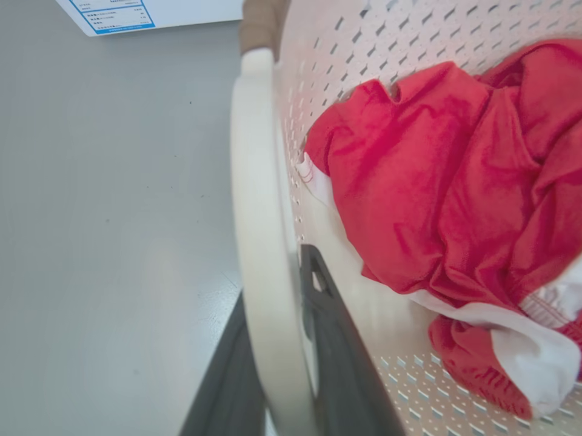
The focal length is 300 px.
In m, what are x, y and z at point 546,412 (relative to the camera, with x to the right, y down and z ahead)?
(0.118, 0.090, 0.131)

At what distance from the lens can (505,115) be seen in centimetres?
17.2

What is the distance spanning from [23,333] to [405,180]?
29.6 cm

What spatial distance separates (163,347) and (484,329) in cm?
20.8

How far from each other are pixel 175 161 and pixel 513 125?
221 mm

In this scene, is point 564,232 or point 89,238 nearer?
point 564,232

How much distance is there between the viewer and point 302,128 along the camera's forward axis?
18.5 cm

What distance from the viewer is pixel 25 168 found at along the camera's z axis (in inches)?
8.20

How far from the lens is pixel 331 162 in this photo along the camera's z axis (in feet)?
0.666

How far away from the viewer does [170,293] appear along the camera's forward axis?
216 mm

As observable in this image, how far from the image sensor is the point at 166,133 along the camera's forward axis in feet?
0.691

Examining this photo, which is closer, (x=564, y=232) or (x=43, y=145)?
(x=564, y=232)

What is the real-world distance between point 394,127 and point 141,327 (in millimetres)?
230

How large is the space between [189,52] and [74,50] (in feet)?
0.279

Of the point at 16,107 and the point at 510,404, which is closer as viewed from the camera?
the point at 510,404

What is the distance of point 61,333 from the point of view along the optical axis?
21.4 cm

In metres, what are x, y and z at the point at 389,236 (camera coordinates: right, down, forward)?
(0.066, 0.012, 0.199)

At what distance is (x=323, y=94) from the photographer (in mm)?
169

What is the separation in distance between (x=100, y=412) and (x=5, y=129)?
0.723ft

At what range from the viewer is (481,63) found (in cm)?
18.8

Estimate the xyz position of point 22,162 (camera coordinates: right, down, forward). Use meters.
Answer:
(-0.197, -0.040, 0.208)
